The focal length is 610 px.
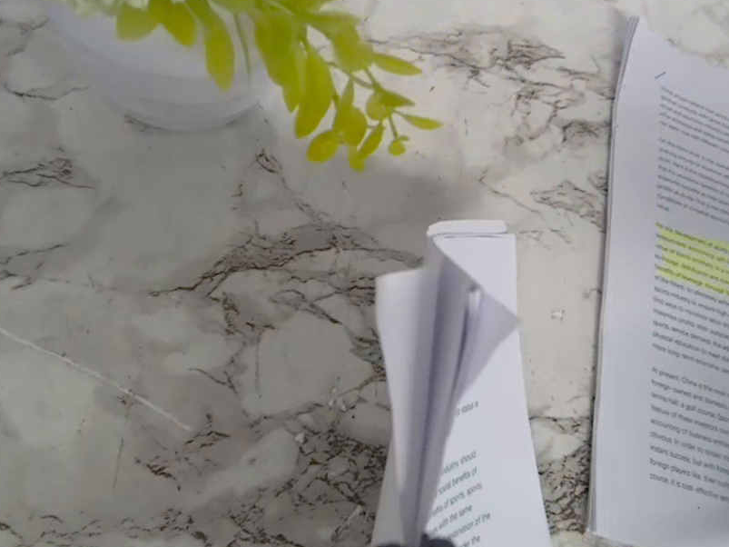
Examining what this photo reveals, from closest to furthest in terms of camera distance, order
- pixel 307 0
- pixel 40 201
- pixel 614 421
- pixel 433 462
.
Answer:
1. pixel 433 462
2. pixel 307 0
3. pixel 40 201
4. pixel 614 421

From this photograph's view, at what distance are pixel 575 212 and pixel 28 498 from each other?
0.29 meters

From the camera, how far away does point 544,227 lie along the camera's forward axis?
0.33 meters

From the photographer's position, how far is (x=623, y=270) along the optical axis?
1.105 feet

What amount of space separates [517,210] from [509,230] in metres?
0.01

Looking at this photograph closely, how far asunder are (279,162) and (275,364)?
3.66 inches

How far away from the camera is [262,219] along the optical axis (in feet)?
0.96

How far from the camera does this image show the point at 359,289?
29.5cm

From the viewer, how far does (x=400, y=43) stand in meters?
0.34

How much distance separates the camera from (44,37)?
11.38 inches

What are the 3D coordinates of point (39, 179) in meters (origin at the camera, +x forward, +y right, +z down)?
(0.271, -0.141, -0.039)

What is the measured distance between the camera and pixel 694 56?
0.40 m

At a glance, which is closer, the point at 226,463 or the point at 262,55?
the point at 262,55

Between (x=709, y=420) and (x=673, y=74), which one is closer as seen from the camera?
(x=709, y=420)

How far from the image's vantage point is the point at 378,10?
0.34 metres

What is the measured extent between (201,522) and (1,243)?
13.5 cm

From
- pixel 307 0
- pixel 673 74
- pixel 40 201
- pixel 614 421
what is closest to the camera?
pixel 307 0

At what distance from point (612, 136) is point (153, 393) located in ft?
0.94

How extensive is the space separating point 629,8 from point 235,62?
332 millimetres

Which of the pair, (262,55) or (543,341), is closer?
(262,55)

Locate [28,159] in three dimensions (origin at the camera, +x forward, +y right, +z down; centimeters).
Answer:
(27.3, -14.6, -4.8)

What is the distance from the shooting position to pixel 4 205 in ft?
0.87

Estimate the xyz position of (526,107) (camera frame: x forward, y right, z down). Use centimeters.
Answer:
(35.3, 9.7, -9.3)
